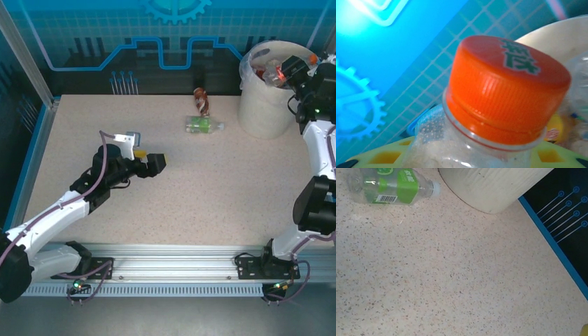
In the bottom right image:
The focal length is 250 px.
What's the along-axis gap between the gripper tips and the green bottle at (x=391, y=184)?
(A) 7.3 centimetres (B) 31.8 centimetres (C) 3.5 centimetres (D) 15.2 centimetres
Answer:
B
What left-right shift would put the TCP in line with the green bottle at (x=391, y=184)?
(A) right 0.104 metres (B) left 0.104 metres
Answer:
B
